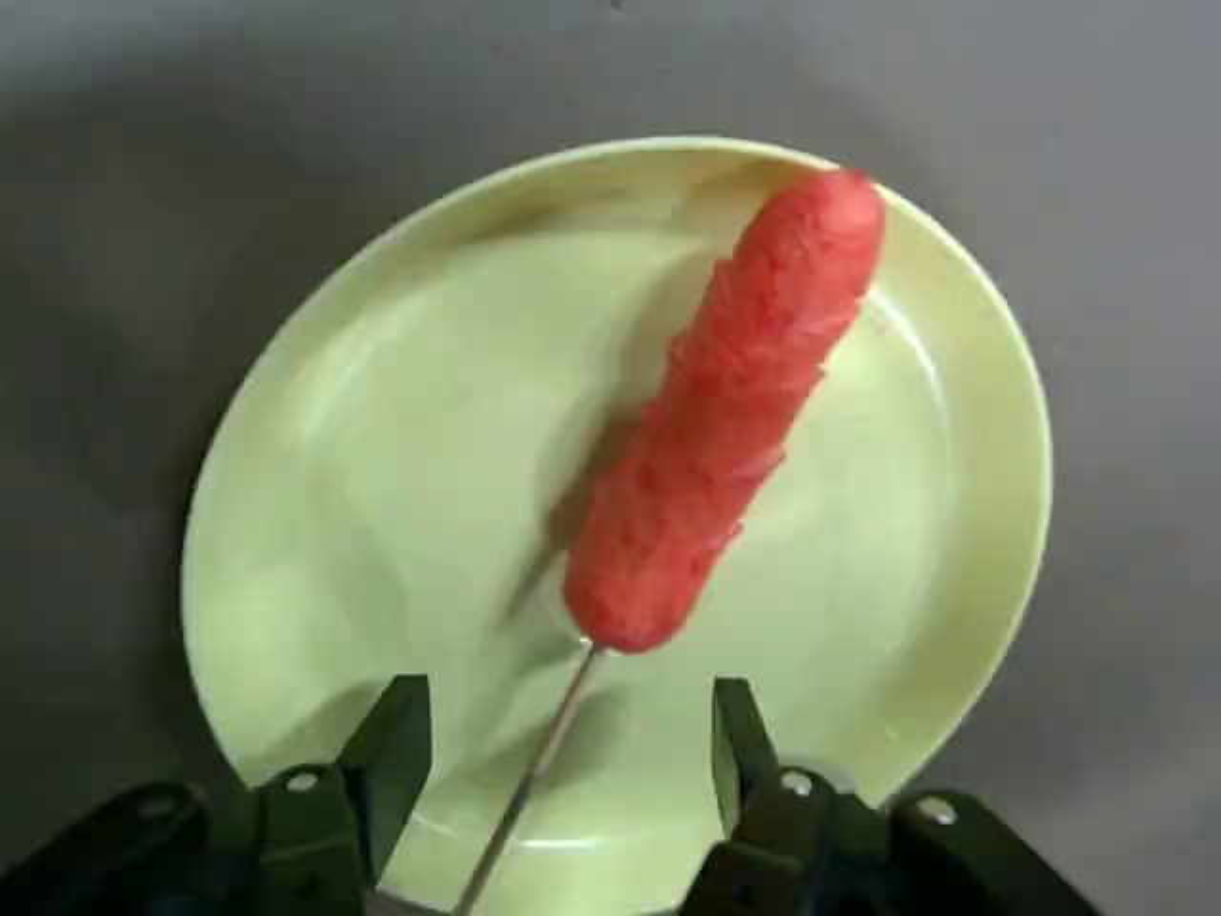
In a per-half count of items, which half's total, right or left, does the yellow plate at (382, 533) add to?
left

If you cut the photo in half but wanted to keep the part of the yellow plate at (382, 533), which half would you keep, right or left?
left

